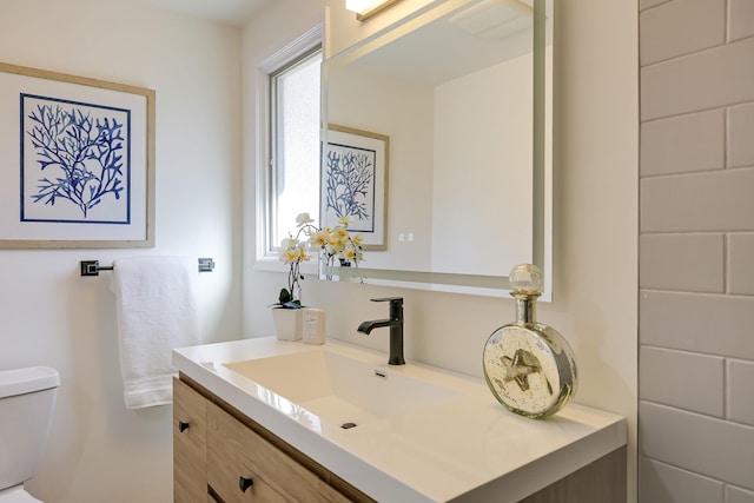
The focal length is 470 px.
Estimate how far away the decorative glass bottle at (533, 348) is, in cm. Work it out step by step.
Edges: (513, 269), (567, 403)
Actual span ≈ 27.1 cm
Apparent span = √((567 − 513)² + (403 − 269)²) = 144 px
Depth = focal length × actual span / apparent span = 470 × 27.1 / 144 = 88.5 cm
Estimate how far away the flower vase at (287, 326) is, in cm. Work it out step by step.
Edges: (286, 308), (286, 341)
Actual span ≈ 11.6 cm
Apparent span = 341 − 308 = 33 px
Depth = focal length × actual span / apparent span = 470 × 11.6 / 33 = 165.2 cm
